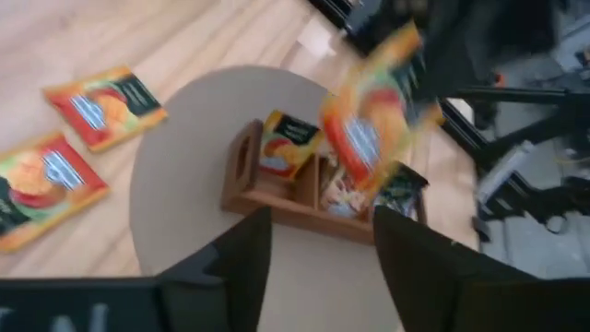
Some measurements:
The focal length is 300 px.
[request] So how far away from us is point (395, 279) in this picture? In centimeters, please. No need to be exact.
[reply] Around 9 cm.
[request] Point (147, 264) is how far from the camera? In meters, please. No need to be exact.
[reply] Roughly 0.24 m.
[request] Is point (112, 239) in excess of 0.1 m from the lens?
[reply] yes
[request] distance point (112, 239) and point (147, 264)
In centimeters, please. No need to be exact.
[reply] 3 cm or so.
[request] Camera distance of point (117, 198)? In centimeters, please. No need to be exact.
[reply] Roughly 25 cm.
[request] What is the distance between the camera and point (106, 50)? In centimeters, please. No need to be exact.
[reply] I'd estimate 29 cm.
